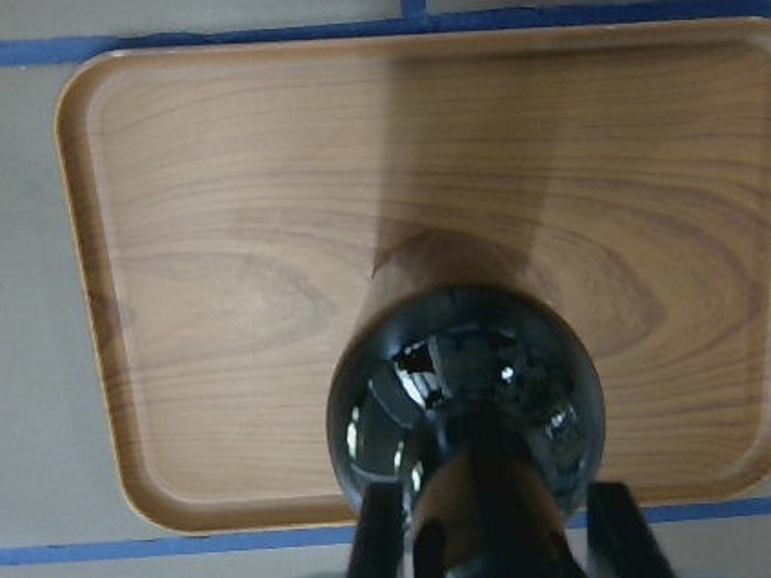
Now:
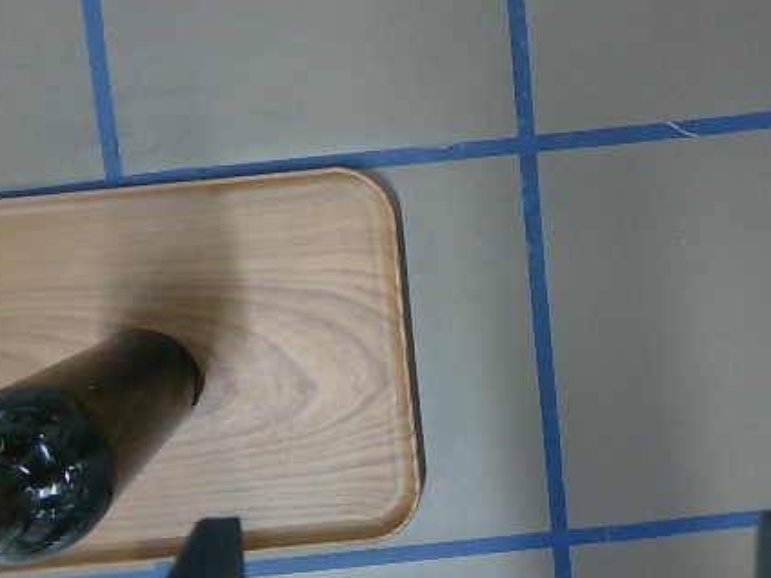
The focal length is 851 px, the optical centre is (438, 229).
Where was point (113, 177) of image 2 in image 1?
[414, 16]
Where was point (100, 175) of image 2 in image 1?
[396, 12]
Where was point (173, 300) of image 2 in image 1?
[486, 194]
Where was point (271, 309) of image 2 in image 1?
[617, 210]
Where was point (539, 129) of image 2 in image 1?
out of view
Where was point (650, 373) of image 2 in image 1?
out of view
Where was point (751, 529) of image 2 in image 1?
out of view
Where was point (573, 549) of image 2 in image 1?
out of view
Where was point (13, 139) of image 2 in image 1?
out of view
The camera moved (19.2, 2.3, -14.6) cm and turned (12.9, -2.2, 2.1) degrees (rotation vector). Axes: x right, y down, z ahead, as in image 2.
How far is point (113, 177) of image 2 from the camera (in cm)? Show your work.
Match in image 1: (414, 16)
Lens distortion: small
With the camera's turn undone = (414, 16) rotated by (-12.9, 2.2, -2.1) degrees = (443, 212)
Disparity in x = 443 - 113 = 330 px
Pixels from centre = 443 - 438 = 5 px
Depth = (focal length × move right - pixels from centre × move ahead) / disparity = (851 × 19.2 - 5 × (-14.6)) / 330 = (16339.2 - (-73)) / 330 = 16412.2 / 330 = 49.7 cm
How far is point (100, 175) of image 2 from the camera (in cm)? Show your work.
Match in image 1: (396, 12)
Lens distortion: small
With the camera's turn undone = (396, 12) rotated by (-12.9, 2.2, -2.1) degrees = (425, 209)
Disparity in x = 425 - 100 = 325 px
Pixels from centre = 425 - 438 = -13 px
Depth = (focal length × move right - pixels from centre × move ahead) / disparity = (851 × 19.2 - (-13) × (-14.6)) / 325 = (16339.2 - 189.8) / 325 = 16149.4 / 325 = 49.7 cm
